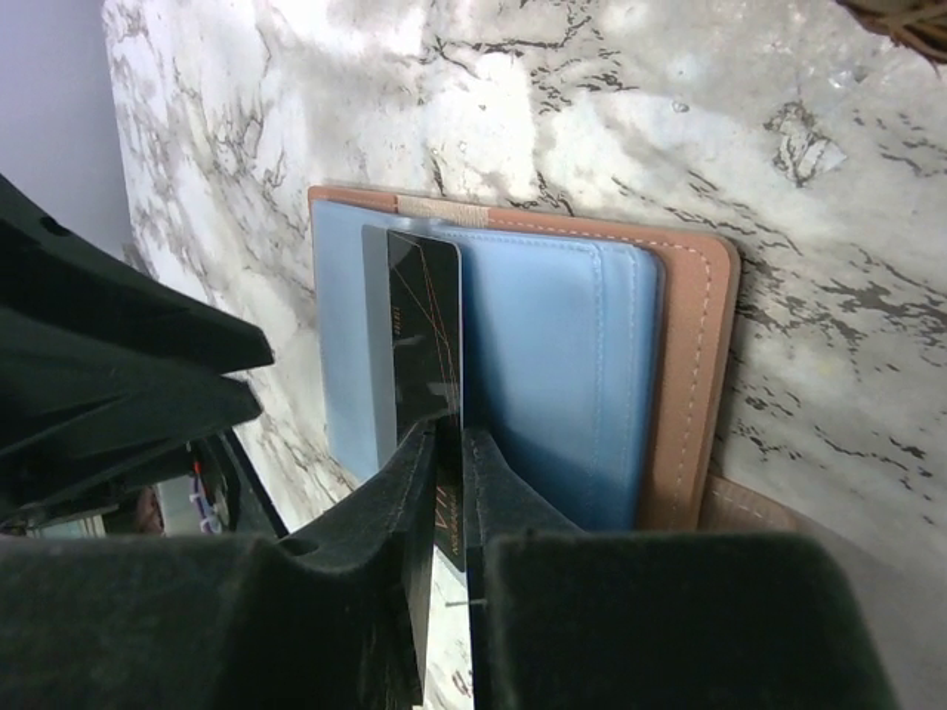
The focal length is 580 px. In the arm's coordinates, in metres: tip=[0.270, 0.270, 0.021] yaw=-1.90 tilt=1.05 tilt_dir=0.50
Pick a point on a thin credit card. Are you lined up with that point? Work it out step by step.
Thin credit card: at (422, 265)
Where the gripper would land if lowered straight down: (455, 435)
Gap right in the picture ≈ -0.008 m
Gap up in the picture ≈ 0.043 m
Picture right, in the arm's axes = (cos(yaw), sin(yaw)) = (cos(-1.90), sin(-1.90)) = (-0.323, -0.946)
Picture up, in the arm's axes = (-sin(yaw), cos(yaw)) = (0.946, -0.323)
Move = gap right × picture right + gap up × picture up = -0.008 × (-0.323, -0.946) + 0.043 × (0.946, -0.323) = (0.043, -0.006) m
New position = tip + move = (0.270, 0.270) + (0.043, -0.006) = (0.313, 0.264) m
Distance to move = √(0.043² + (-0.006)²) = 0.043 m
Lined up (within 0.02 m)? 0.043 ≥ 0.02, so no
